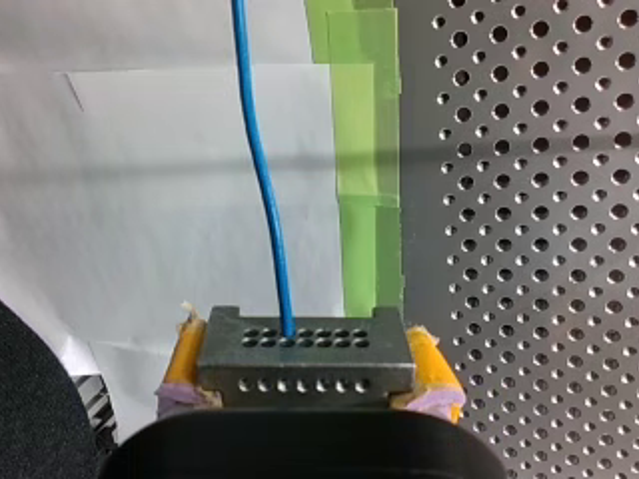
Seen from the camera, the spot at pixel <468, 390> lies at a depth of 417 millimetres.
The estimated depth of the spot at pixel <20, 140> from the camera is 463 millimetres.
The range offset of the spot at pixel <106, 326> beyond the spot at pixel <86, 44> is 134 millimetres.
The spot at pixel <106, 326> lies at a distance from the spot at pixel <86, 44> of about 253 millimetres.
The spot at pixel <360, 120> appears at a camera distance of 364 millimetres.
